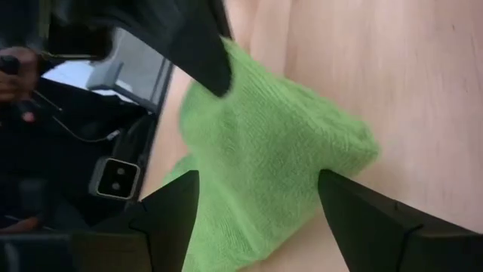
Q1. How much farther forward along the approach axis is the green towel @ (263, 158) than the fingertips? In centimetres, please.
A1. 1.4cm

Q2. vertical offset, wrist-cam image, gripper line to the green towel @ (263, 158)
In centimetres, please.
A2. 0.4cm up

